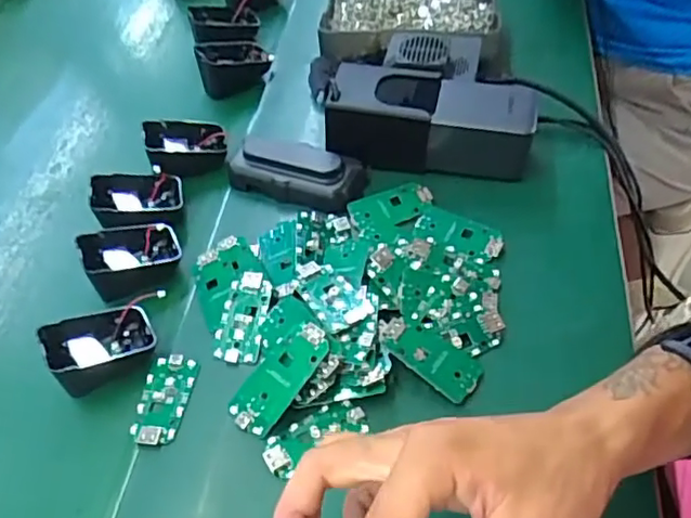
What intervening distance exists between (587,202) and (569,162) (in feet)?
0.146

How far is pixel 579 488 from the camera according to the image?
245 mm

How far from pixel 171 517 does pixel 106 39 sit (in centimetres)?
113.4

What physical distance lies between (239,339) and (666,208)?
0.618 meters

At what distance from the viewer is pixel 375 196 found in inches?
19.37

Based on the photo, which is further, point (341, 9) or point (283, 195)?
point (341, 9)

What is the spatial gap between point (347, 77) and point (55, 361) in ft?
0.990

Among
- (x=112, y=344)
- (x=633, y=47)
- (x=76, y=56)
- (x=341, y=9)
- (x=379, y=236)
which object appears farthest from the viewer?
(x=76, y=56)

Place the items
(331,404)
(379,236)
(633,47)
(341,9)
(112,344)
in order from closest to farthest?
(331,404) < (112,344) < (379,236) < (341,9) < (633,47)

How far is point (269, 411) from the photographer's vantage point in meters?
0.363

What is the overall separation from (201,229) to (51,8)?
2.753 ft

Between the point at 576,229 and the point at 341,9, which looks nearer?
the point at 576,229

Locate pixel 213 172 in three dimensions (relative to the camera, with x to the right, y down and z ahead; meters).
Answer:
(-0.114, -0.071, 0.547)

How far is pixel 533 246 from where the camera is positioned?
46.4 cm

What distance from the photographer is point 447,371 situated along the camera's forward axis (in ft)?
1.267

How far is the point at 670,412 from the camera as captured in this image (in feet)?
0.948

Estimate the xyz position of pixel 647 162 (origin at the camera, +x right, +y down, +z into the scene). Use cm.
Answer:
(34.2, -10.5, 75.4)

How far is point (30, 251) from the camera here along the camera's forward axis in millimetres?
503

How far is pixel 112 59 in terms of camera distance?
4.297ft

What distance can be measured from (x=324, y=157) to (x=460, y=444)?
299 mm

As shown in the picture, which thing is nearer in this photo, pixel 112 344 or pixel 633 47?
pixel 112 344

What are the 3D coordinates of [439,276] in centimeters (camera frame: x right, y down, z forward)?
(6.2, 1.4, 42.6)

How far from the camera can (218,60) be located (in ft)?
2.019
